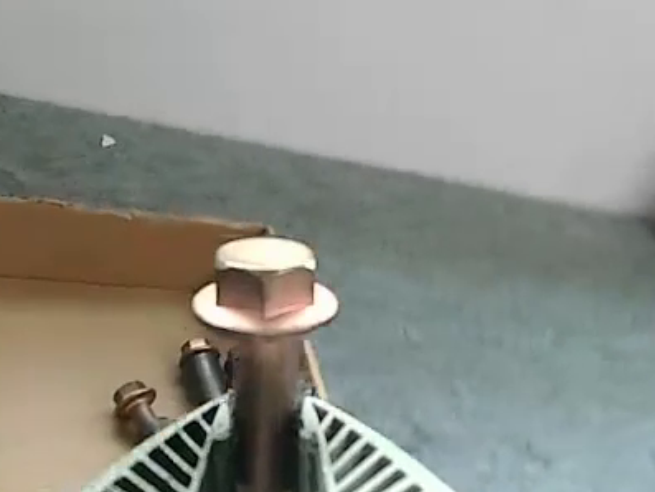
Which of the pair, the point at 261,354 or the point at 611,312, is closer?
the point at 261,354

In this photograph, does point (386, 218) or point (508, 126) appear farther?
point (508, 126)

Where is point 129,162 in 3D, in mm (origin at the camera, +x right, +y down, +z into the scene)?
(-126, -53, 472)

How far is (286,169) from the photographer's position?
536 mm

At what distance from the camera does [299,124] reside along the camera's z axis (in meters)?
0.543

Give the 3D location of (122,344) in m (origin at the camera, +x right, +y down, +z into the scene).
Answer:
(-0.101, 0.048, 0.362)

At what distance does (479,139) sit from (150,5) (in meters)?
0.268

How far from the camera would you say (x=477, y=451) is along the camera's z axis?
0.404 m

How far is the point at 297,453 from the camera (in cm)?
11.5

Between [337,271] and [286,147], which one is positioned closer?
[337,271]

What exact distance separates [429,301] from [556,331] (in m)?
0.100

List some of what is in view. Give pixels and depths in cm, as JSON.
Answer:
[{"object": "bare white wall", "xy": [342, 20], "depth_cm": 49.7}]

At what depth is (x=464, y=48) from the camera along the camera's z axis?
1.750ft

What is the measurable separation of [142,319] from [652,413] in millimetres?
336

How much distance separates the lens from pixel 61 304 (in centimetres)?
36.5

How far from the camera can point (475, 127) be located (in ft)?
1.910

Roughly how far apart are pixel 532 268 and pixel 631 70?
164 millimetres

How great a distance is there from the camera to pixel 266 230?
0.393 meters
